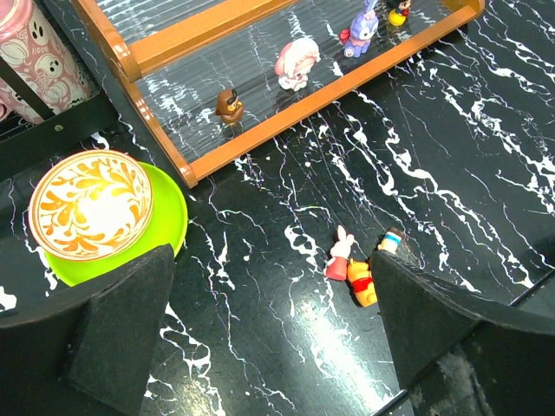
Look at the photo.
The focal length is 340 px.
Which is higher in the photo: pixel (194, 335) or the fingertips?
The fingertips

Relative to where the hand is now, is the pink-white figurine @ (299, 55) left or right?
Right

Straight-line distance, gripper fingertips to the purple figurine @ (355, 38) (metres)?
0.372 metres

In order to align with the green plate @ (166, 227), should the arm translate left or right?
Left

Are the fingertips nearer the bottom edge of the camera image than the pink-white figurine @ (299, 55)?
Yes

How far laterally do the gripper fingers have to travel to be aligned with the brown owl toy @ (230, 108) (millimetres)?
Left: 53 millimetres

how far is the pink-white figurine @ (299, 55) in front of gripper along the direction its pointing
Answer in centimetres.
29.5 centimetres

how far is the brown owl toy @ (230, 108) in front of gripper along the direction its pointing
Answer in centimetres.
24.5 centimetres

